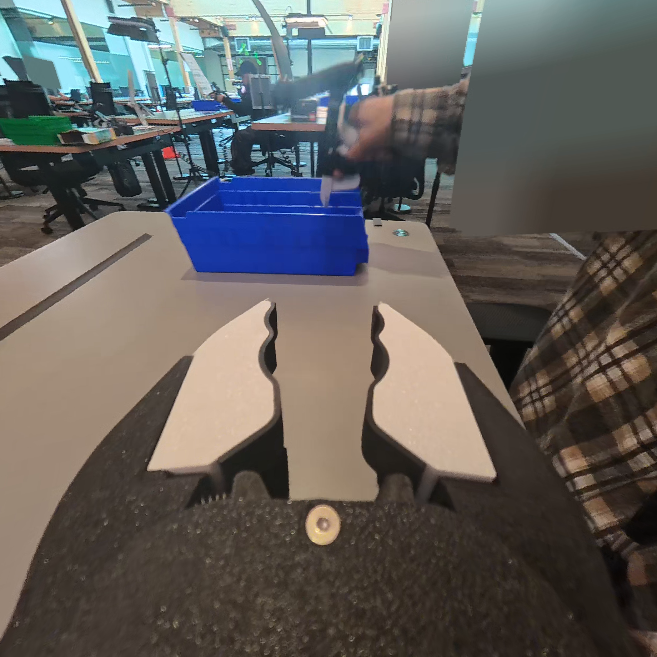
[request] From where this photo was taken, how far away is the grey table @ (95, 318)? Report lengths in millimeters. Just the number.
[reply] 379
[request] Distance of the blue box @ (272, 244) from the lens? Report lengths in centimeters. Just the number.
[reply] 43.0
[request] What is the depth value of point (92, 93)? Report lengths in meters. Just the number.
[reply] 3.723
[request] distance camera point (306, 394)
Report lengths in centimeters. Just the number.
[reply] 28.5
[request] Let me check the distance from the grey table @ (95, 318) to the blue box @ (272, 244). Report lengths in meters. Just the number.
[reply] 0.258
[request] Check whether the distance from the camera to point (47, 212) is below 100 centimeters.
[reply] no
